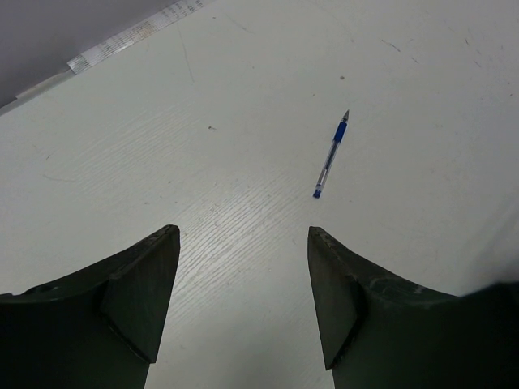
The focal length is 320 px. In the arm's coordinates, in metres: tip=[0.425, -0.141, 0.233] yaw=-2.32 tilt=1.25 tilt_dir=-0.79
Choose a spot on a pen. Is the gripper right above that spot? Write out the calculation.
Pen: at (341, 130)
Where the gripper would land: (227, 281)
Offset right in the picture ≈ 0.145 m
Offset up in the picture ≈ 0.199 m
Picture right, in the arm's axes = (cos(yaw), sin(yaw)) = (cos(-2.32), sin(-2.32)) = (-0.681, -0.732)
Picture up, in the arm's axes = (-sin(yaw), cos(yaw)) = (0.732, -0.681)
Move = offset right · picture right + offset up · picture up = 0.145 · (-0.681, -0.732) + 0.199 · (0.732, -0.681) = (0.047, -0.242) m
Target = tip + move = (0.425, -0.141) + (0.047, -0.242) = (0.472, -0.383) m
Length of the move = √(0.047² + (-0.242)²) = 0.247 m
Lined up (within 0.02 m)? 0.247 ≥ 0.02, so no
